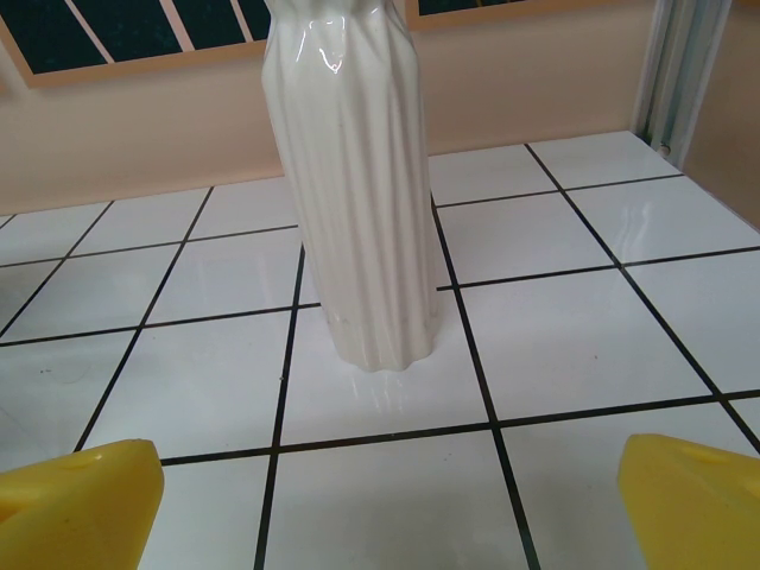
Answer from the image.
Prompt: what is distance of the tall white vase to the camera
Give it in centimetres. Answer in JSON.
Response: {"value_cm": 17.6}

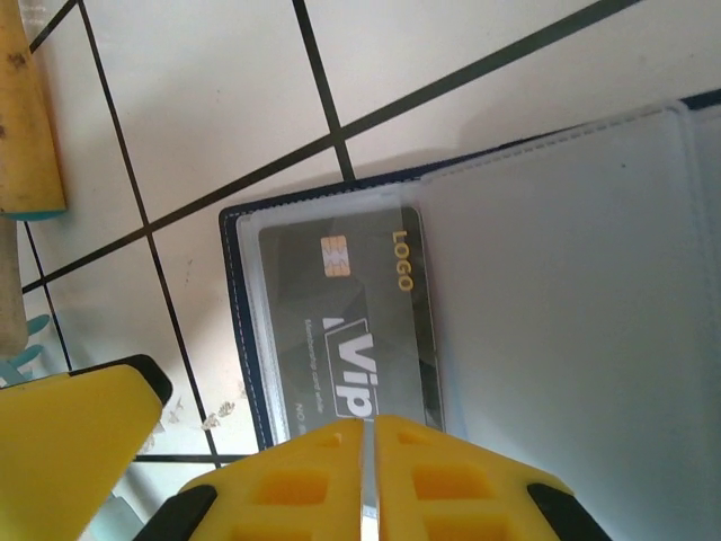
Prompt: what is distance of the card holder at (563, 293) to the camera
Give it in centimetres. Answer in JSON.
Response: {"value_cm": 9.3}

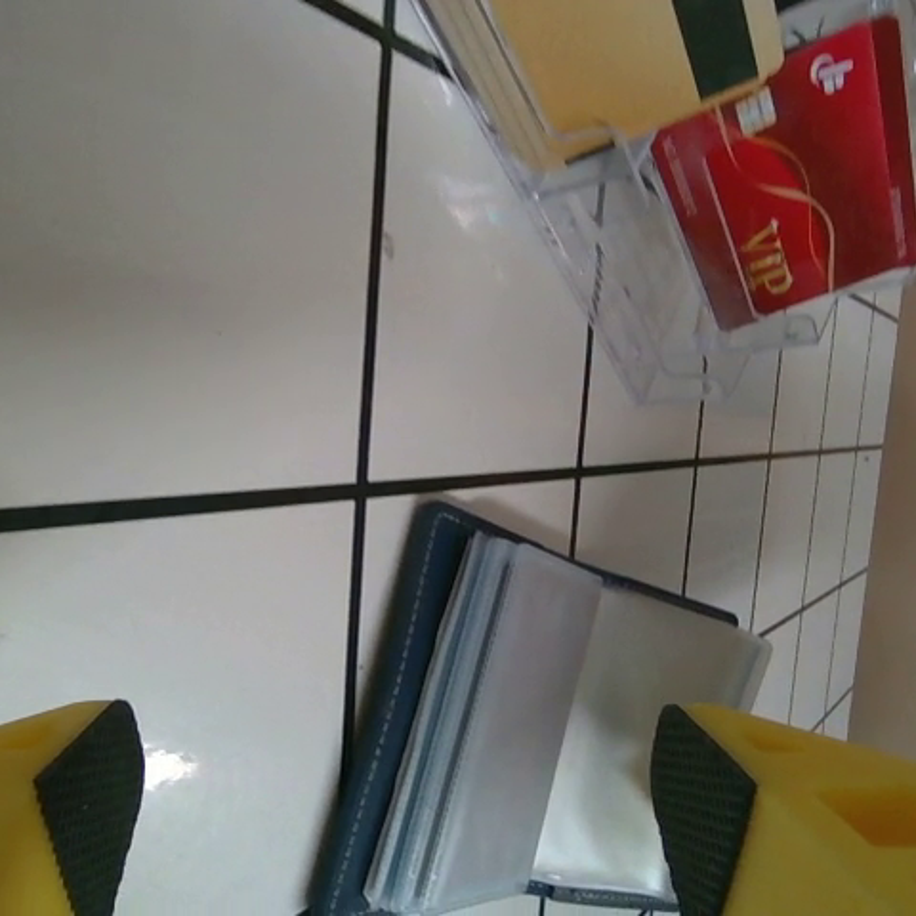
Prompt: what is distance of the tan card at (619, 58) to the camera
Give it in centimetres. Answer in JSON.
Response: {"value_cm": 17.0}

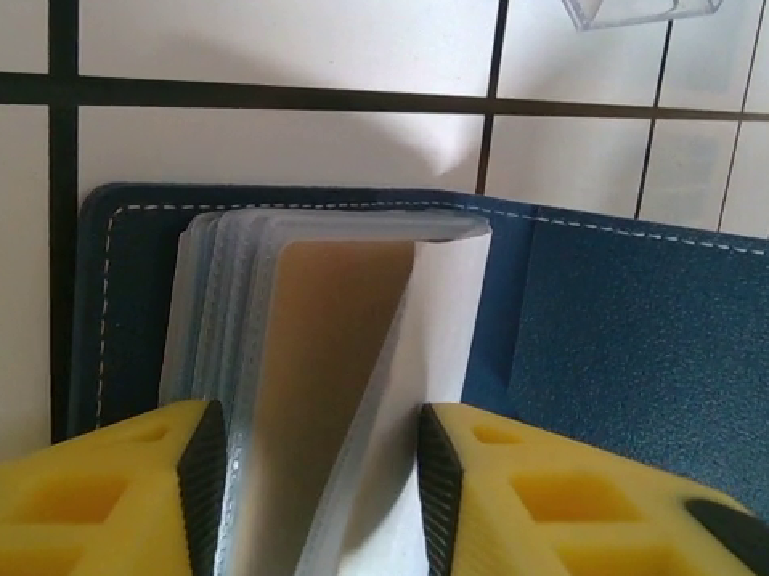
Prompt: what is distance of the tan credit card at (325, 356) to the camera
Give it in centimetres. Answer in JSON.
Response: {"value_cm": 8.7}

